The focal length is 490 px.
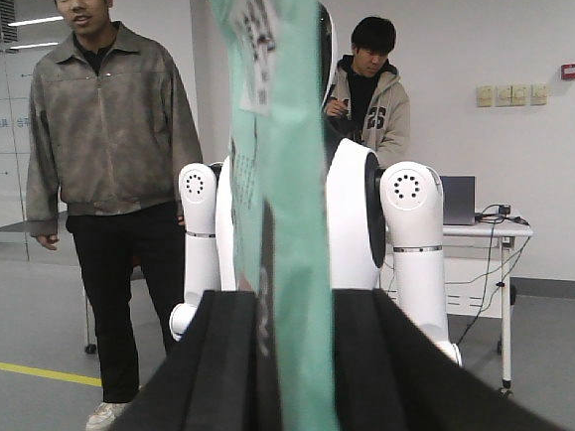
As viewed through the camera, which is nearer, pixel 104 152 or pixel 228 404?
pixel 228 404

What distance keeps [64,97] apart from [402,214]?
4.074 feet

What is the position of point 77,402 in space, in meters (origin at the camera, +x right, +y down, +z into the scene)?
(-0.966, 0.863, 2.334)

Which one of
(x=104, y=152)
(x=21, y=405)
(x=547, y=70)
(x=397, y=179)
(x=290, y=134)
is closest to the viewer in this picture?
(x=290, y=134)

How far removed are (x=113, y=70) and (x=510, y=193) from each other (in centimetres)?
271.8

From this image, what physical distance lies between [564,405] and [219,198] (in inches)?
79.49

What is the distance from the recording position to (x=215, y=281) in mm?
1051

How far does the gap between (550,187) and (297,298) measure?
360.7 centimetres

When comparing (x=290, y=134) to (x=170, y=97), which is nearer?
(x=290, y=134)

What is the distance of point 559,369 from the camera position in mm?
2471

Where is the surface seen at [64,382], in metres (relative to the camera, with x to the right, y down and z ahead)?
(-1.110, 0.831, 2.510)

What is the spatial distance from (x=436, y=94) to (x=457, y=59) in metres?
0.26

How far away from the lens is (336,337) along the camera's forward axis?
9.3 cm

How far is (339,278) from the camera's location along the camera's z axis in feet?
2.72

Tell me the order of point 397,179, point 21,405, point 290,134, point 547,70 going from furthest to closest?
point 547,70 → point 21,405 → point 397,179 → point 290,134

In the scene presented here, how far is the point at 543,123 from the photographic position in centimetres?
316.7

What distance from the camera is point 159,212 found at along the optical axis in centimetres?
175.1

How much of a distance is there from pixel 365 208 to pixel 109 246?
1226 millimetres

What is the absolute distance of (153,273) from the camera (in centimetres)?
183.8

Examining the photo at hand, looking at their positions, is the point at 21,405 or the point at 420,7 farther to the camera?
the point at 420,7

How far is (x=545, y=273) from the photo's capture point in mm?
3367

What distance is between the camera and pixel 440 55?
3.28 m

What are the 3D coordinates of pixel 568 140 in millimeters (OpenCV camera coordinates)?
(1807, -484, 3146)
